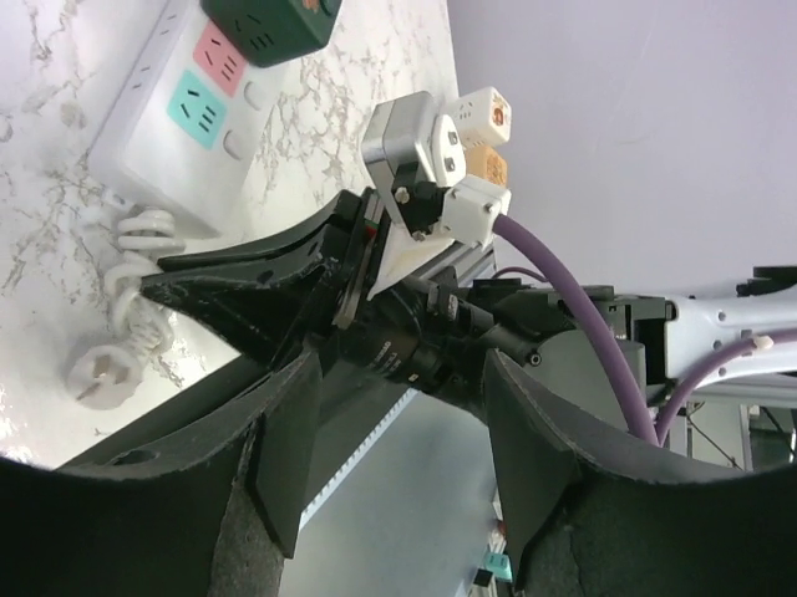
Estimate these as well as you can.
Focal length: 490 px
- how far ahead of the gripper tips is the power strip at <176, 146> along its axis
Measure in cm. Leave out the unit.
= 15.9
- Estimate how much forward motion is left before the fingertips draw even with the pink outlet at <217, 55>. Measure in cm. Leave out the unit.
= 22.4
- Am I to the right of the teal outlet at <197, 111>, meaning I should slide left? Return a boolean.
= True
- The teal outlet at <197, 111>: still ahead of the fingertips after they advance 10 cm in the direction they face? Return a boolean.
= True
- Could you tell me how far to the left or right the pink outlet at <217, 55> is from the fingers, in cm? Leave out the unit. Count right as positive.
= -11.3
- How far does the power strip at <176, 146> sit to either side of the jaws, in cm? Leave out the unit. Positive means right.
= -12.7
